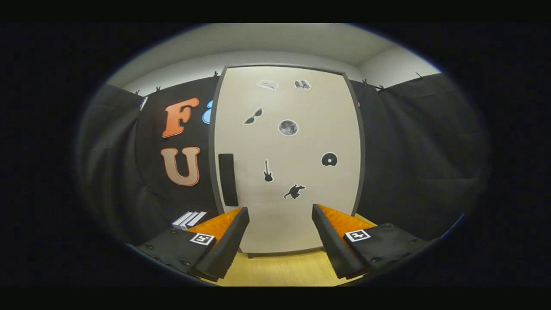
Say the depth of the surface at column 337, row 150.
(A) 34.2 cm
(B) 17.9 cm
A
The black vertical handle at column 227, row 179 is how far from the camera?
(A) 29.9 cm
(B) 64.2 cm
A
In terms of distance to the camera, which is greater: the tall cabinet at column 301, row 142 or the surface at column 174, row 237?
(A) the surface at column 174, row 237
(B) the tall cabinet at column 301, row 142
B
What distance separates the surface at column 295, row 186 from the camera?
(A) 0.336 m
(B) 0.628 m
A
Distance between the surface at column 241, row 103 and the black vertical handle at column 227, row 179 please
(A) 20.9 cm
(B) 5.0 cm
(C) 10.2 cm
A
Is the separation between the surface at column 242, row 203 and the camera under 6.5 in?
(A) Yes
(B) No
B
